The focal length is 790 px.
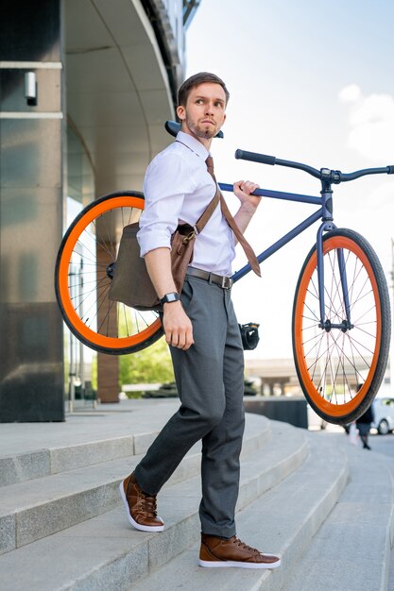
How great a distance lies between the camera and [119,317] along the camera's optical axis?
4352 millimetres

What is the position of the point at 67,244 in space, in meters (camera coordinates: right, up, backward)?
(-0.74, 0.29, -4.50)

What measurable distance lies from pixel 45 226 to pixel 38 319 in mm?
1011

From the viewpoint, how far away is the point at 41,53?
28.8ft

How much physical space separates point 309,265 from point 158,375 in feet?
206

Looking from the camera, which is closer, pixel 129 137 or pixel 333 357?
pixel 333 357

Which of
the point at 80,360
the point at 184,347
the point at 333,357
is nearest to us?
the point at 184,347

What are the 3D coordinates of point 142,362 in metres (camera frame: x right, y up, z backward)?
(-4.66, -5.66, -67.19)

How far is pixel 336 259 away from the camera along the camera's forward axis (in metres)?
3.83

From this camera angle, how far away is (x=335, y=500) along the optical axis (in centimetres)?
686

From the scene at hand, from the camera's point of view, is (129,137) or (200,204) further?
(129,137)

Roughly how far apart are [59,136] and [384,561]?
5837mm

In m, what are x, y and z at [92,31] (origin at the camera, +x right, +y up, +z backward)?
(-1.42, 3.57, -10.69)

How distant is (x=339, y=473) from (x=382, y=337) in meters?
4.67

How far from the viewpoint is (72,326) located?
4.38m

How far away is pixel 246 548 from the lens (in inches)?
138

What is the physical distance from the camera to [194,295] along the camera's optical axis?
330 centimetres

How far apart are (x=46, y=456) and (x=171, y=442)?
1510 millimetres

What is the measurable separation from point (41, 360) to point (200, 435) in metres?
5.44

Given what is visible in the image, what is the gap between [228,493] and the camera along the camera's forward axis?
338 centimetres

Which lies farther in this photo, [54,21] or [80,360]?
[80,360]

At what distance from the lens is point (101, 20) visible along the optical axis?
406 inches

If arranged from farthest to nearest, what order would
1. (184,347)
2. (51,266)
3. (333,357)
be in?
(51,266) → (333,357) → (184,347)
